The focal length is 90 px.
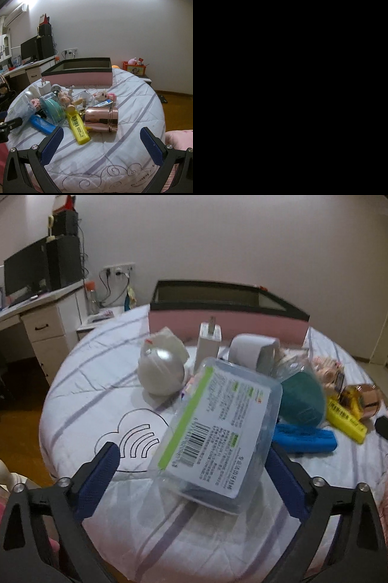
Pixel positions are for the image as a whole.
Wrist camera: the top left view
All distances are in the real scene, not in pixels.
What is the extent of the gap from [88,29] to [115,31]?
1.369 feet

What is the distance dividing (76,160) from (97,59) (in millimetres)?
480

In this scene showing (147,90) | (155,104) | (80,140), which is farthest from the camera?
(147,90)

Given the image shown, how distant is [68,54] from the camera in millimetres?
1367

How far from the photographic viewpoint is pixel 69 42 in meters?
1.265

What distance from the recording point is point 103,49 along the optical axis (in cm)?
129.8

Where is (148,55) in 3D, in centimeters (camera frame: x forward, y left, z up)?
(123.1, -84.8, 70.3)

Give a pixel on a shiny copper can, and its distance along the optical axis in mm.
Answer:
(101, 118), 144 mm

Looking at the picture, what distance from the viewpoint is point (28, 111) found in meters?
0.156

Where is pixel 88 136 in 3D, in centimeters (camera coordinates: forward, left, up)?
(13.9, 1.4, -6.5)

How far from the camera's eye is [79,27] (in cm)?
111.7

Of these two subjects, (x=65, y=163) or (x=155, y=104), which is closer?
(x=65, y=163)

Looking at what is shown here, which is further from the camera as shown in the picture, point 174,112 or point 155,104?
point 174,112

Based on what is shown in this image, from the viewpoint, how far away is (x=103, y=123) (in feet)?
0.468

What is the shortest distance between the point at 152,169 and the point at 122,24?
156.1 centimetres

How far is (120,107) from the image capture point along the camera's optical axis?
0.209m

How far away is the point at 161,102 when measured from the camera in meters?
1.297

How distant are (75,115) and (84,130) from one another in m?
0.042
